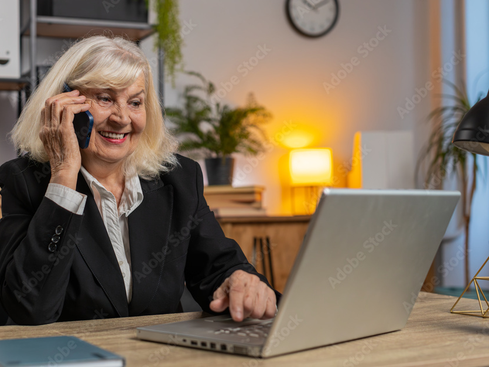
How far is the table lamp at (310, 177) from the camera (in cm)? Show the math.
Opposite edges: (310, 148), (310, 214)
True span ≈ 38.3 cm
Span in the image = 214 − 148 = 66 px
Focal length ≈ 590 px
Depth = focal length × true span ÷ span in the image = 590 × 38.3 ÷ 66 = 342.4 cm
